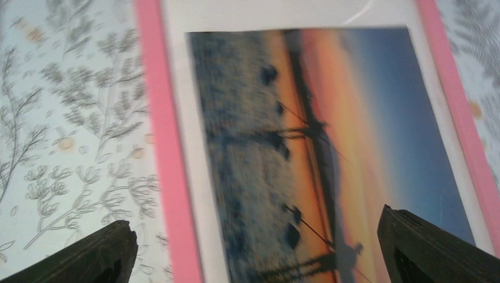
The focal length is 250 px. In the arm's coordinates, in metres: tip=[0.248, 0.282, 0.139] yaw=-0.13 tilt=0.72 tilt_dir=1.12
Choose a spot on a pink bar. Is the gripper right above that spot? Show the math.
Pink bar: pixel (184, 256)
Spot straight below the gripper: (218, 216)
Offset right in the picture ≈ -0.026 m
Offset up in the picture ≈ -0.031 m
Picture right, in the arm's axes = (cos(yaw), sin(yaw)) = (cos(-0.13), sin(-0.13)) = (0.992, -0.130)
Picture up, in the arm's axes = (-sin(yaw), cos(yaw)) = (0.130, 0.992)
Move = offset right · picture right + offset up · picture up = -0.026 · (0.992, -0.130) + (-0.031) · (0.130, 0.992) = (-0.030, -0.027) m
Goal = tip + move = (0.248, 0.282) + (-0.030, -0.027) = (0.218, 0.255) m
Distance to move = √((-0.030)² + (-0.027)²) = 0.040 m
Lined up (within 0.02 m)? 0.040 ≥ 0.02, so no
